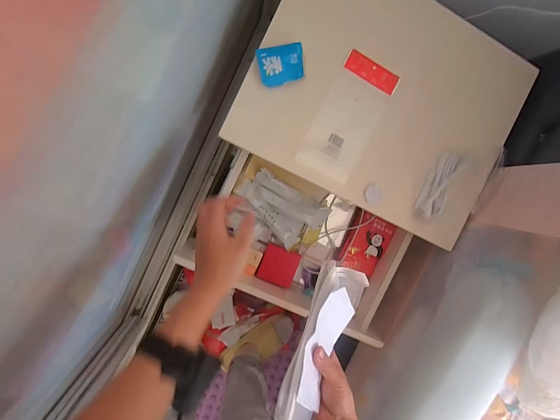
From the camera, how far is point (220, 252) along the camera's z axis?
37.4 centimetres

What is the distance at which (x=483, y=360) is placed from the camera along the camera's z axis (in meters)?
0.472

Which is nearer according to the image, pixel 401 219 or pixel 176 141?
pixel 176 141

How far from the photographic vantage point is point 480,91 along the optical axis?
0.549 m

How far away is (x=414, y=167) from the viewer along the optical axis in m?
0.542

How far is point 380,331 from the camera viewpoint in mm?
649

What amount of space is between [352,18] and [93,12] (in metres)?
0.510

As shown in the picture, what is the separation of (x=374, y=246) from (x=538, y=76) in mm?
425

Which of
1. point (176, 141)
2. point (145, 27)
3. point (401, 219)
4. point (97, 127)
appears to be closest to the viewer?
point (97, 127)

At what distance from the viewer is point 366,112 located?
52.5cm

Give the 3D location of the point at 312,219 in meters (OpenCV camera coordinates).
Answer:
(0.068, 0.019, 0.638)

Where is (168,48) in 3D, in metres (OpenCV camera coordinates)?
(-0.166, -0.240, 0.459)

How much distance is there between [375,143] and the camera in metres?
0.541

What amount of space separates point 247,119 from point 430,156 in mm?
329

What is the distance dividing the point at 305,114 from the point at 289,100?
35 mm

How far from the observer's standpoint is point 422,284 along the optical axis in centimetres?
61.1

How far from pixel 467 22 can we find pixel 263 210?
497 millimetres

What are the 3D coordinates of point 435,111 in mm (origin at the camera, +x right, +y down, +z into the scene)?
(293, -186, 580)

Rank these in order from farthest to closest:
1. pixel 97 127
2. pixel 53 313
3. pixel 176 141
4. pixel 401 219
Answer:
pixel 401 219 > pixel 176 141 > pixel 53 313 > pixel 97 127

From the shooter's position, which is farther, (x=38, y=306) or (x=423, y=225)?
(x=423, y=225)

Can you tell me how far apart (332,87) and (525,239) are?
15.44 inches

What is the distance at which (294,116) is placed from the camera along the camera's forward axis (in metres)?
0.509

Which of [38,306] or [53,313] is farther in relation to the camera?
[53,313]
